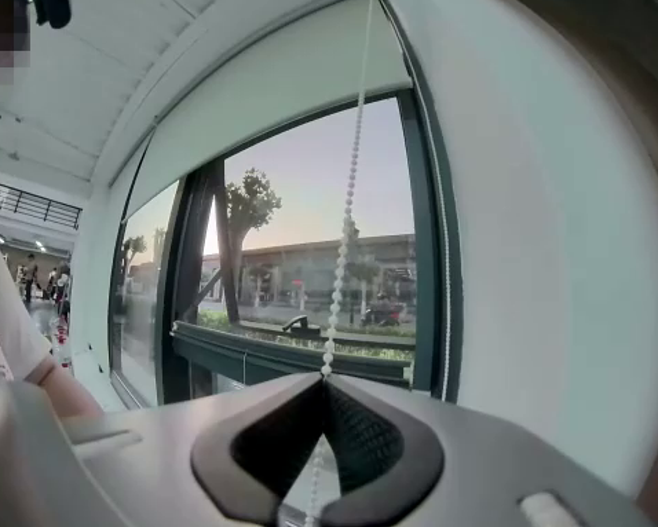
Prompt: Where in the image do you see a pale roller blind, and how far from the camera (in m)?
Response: (281, 84), 0.509 metres

